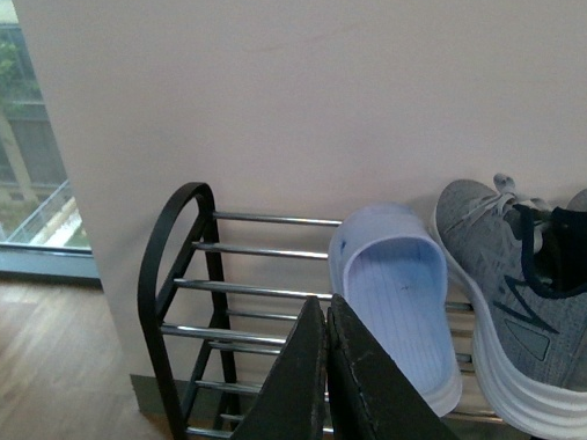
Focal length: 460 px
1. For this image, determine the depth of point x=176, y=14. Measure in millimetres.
455 millimetres.
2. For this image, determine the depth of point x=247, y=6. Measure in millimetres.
443 millimetres.
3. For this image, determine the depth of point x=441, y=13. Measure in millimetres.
425 millimetres.
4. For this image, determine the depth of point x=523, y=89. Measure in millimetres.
456 millimetres.
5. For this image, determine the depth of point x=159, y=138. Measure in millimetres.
536 millimetres.
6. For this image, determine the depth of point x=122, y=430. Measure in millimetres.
925 millimetres.
